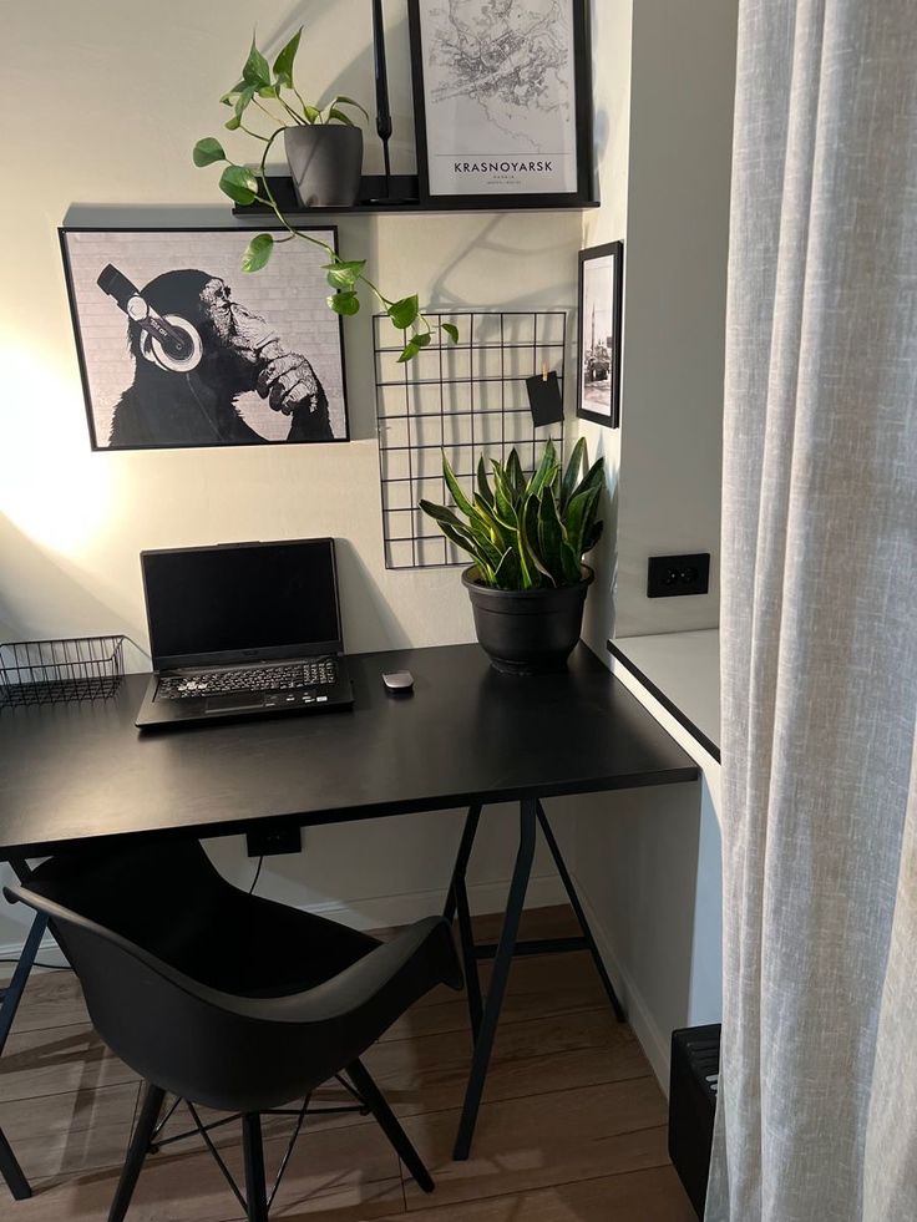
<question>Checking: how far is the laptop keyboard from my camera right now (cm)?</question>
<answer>Approximately 246cm.</answer>
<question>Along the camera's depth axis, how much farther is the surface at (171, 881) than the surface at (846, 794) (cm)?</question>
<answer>Approximately 65cm.</answer>
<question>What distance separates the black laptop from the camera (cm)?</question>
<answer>Approximately 255cm.</answer>
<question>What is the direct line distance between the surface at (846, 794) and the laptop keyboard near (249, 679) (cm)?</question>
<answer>Approximately 123cm.</answer>
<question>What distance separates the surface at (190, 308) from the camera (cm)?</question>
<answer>Approximately 242cm.</answer>
